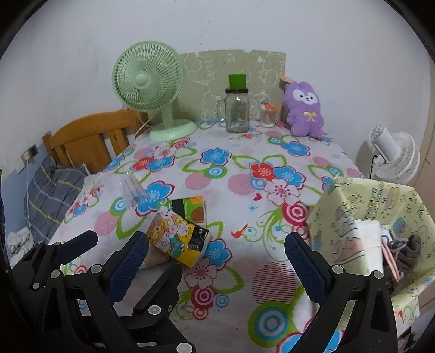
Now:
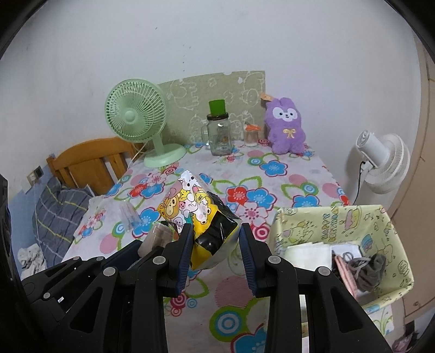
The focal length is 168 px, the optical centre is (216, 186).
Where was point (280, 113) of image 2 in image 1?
[301, 96]
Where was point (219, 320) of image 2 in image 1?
[260, 321]
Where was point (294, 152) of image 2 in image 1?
[313, 136]
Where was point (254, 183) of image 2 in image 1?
[279, 161]
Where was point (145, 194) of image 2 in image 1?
[152, 167]
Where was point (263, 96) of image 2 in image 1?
[283, 77]
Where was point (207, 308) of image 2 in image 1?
[243, 305]
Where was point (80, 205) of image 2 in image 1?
[74, 185]
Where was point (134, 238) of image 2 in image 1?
[137, 218]
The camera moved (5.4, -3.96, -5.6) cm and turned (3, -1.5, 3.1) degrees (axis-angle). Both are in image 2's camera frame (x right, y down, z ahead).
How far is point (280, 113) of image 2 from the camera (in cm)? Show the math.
In image 1: (301, 96)
Lens distortion: too large to triangulate
Estimated depth ≈ 50.3 cm
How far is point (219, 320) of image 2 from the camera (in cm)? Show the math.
In image 1: (260, 321)
Lens distortion: too large to triangulate
Estimated depth ≈ 17.7 cm
